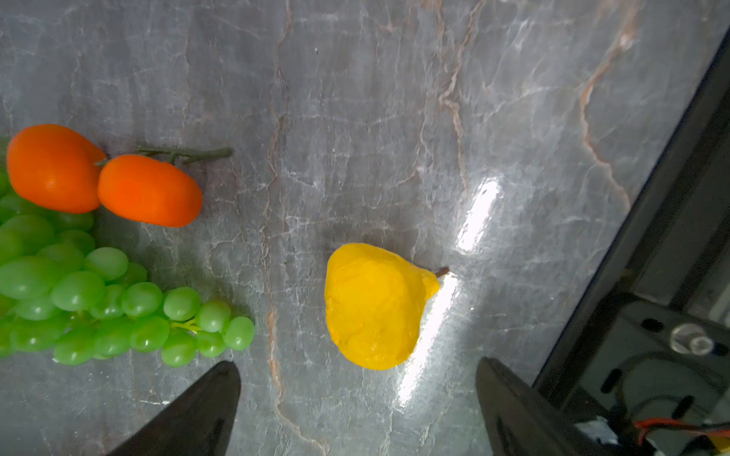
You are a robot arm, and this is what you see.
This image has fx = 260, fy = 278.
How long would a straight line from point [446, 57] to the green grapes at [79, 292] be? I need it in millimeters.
213
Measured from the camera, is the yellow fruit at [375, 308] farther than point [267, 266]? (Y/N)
N.
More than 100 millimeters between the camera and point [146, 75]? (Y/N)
Y.
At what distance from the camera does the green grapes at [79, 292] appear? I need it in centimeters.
12.7
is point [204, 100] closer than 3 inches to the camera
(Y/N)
N.
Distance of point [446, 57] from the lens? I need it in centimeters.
12.7
